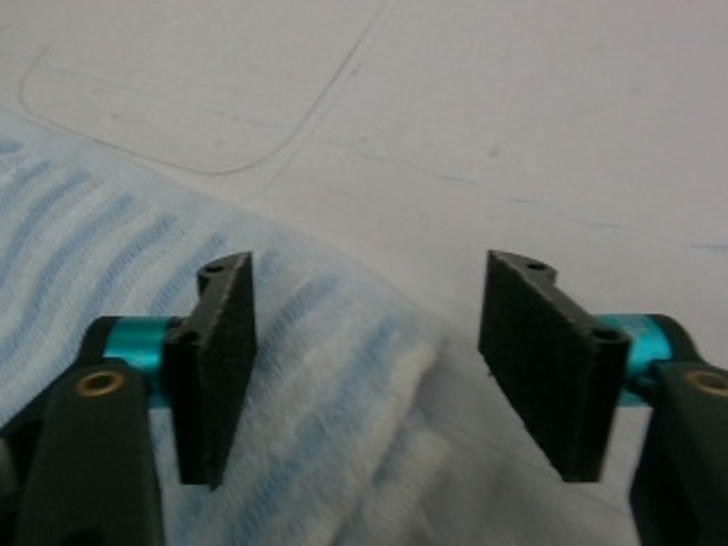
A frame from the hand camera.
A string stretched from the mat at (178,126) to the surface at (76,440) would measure 14.0 cm.
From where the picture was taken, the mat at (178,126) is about 17.0 cm away.
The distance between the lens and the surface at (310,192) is 14.7 cm.
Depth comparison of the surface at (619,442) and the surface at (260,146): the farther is the surface at (260,146).
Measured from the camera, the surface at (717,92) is 13.8 cm away.
